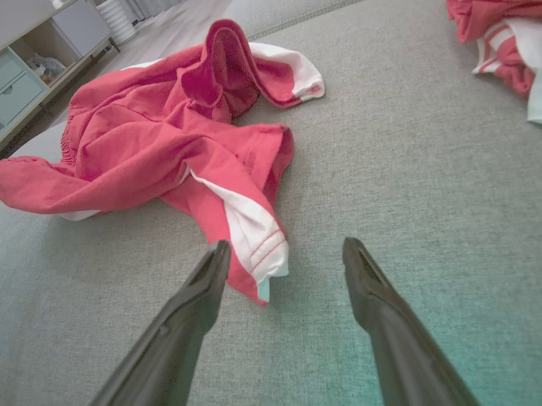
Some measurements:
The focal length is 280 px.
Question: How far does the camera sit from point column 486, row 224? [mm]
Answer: Approximately 119 mm.

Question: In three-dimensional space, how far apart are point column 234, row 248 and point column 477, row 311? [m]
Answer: Approximately 0.105 m.

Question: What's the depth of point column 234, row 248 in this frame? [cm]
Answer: Approximately 13.1 cm.

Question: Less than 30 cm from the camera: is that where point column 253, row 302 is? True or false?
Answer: True.

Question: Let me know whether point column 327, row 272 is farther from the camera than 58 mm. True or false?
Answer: True.

